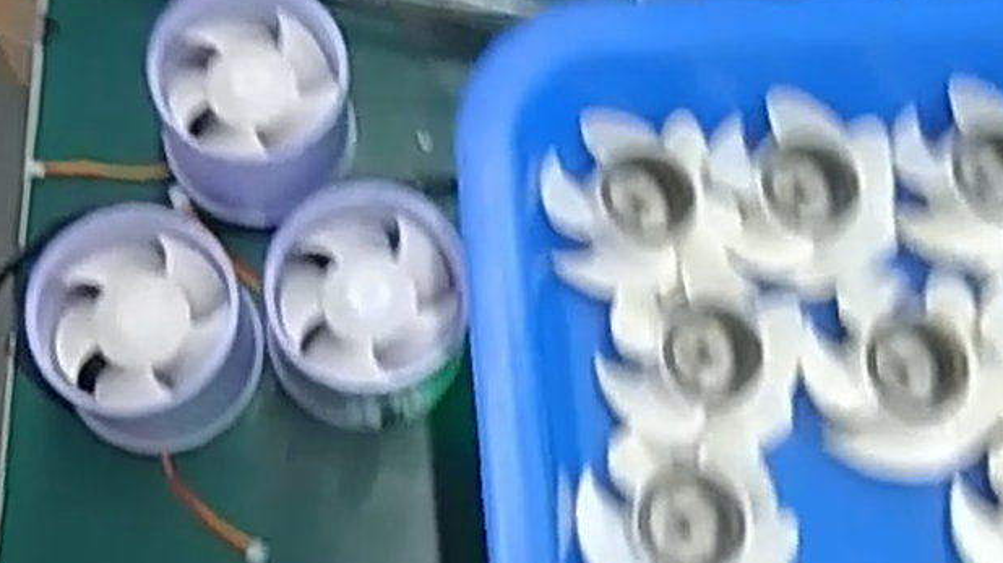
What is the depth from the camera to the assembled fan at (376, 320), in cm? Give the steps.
Edge pixels: (362, 180), (362, 430)
True size across the line of sight ≈ 6.7 cm
Size in pixels = 430 - 180 = 250 px
Focal length ≈ 1290 px
Depth = focal length * true size / size in pixels = 1290 * 6.7 / 250 = 34.6 cm
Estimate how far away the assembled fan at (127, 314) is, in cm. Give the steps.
Edge pixels: (141, 203), (141, 456)
True size across the line of sight ≈ 6.7 cm
Size in pixels = 456 - 203 = 253 px
Depth = focal length * true size / size in pixels = 1290 * 6.7 / 253 = 34.2 cm
